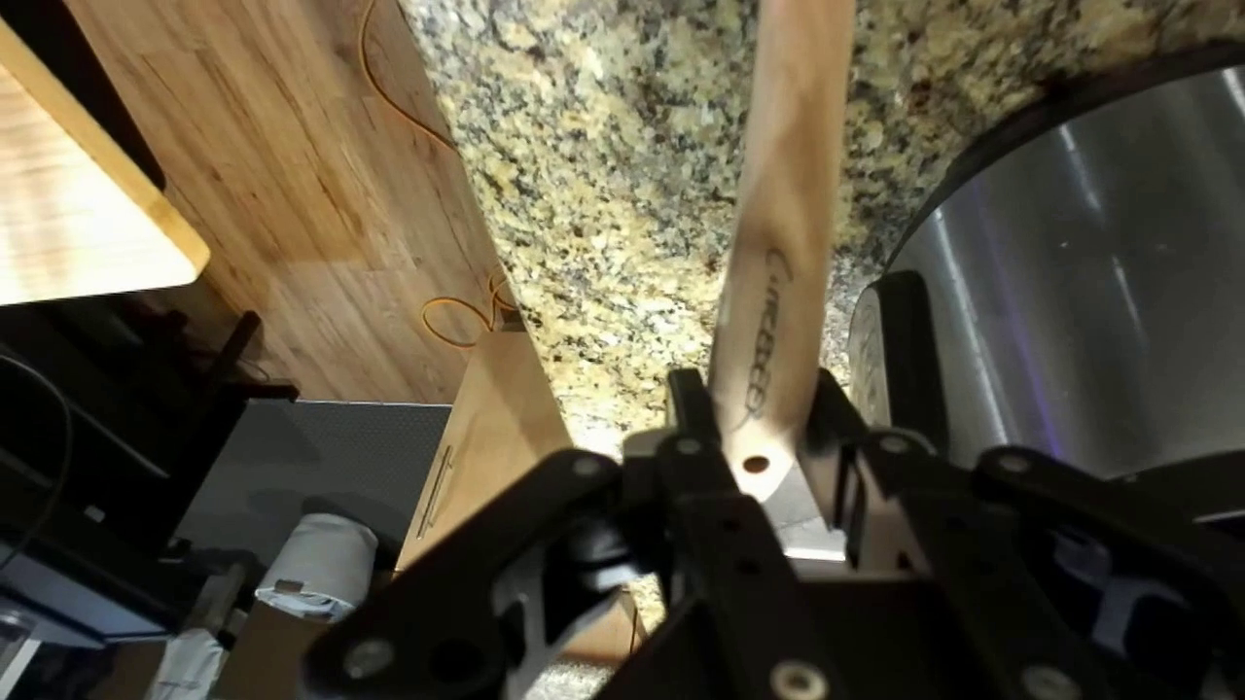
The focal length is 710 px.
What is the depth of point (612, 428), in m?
0.536
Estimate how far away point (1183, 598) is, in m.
0.096
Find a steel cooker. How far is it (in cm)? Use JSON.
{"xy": [1079, 282], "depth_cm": 21.4}
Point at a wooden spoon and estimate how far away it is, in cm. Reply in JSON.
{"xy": [787, 194], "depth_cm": 14.2}
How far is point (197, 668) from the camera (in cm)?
363.3
